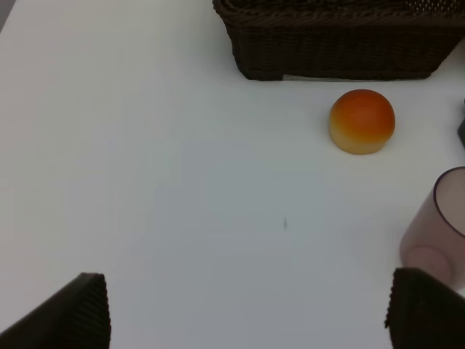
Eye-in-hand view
Input: How far is it from the fingertips to the peach?
Output: 35.0 cm
Input: How far is it from the fingertips to the mauve cup?
Output: 22.9 cm
Input: How far is it from the fingertips to the dark basket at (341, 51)?
Output: 40.4 cm
